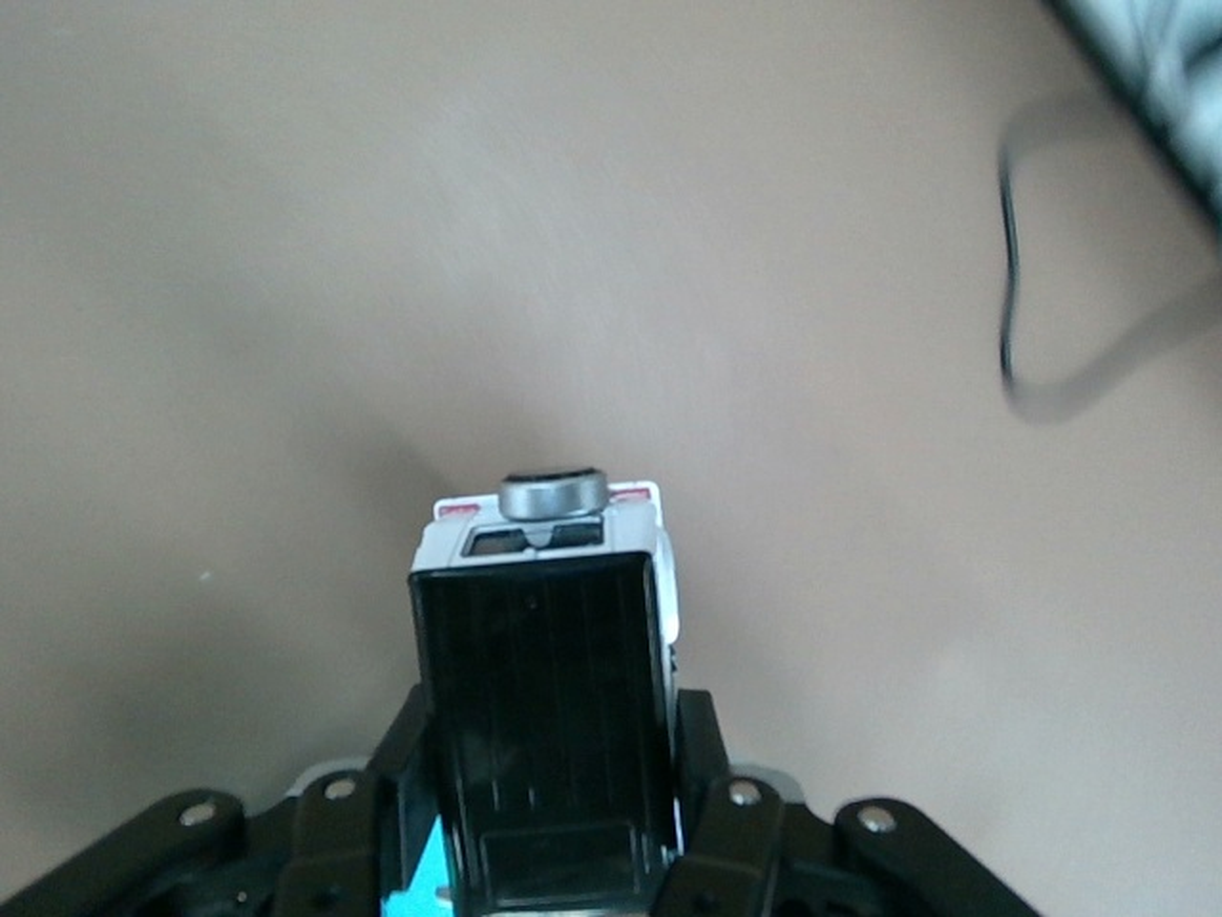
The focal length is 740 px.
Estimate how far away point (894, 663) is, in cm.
36.7
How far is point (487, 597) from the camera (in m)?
0.13
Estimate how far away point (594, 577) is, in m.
0.13
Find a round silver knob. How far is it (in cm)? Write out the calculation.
Position in the image: (566, 491)
Opposite edges: (498, 498), (609, 490)
Size in the image = √((609 - 498)² + (498 - 490)²) = 111 px
Real size ≈ 2.2 cm
Depth = focal length × real size / size in the image = 740 × 2.2 / 111 = 14.7 cm
